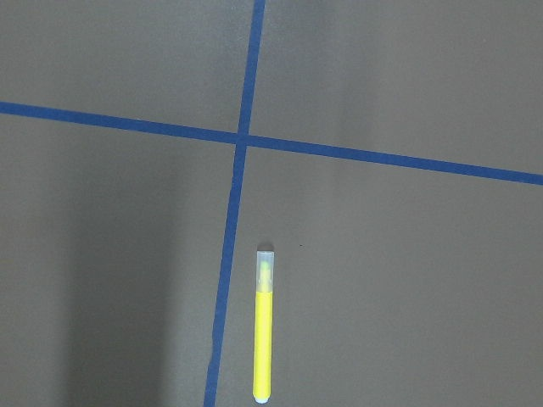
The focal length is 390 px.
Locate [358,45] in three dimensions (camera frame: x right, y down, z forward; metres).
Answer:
(0.083, -0.149, 0.372)

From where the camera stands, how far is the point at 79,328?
0.343 m

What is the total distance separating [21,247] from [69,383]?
4.99 inches

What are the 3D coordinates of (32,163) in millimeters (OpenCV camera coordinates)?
(-209, -34, 342)

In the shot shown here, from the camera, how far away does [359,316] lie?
0.369m

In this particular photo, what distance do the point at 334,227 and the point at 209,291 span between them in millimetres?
129

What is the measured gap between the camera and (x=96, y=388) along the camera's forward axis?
0.344m

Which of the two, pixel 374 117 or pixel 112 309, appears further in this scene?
pixel 374 117

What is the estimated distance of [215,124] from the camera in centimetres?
35.8

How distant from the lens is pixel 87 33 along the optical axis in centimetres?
34.7

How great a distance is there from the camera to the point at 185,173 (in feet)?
1.164

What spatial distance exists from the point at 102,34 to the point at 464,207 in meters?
0.374

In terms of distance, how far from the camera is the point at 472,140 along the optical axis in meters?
0.383

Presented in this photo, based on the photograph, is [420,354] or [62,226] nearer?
[62,226]

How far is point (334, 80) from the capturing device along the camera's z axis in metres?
0.369

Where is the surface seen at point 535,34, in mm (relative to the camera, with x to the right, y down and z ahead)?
(266, -169, 391)

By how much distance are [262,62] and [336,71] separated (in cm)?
7.0

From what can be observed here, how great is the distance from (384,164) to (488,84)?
0.133m

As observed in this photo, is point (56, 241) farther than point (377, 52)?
No

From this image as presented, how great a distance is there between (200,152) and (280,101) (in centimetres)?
8.8

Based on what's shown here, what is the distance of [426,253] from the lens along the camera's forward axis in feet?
1.236
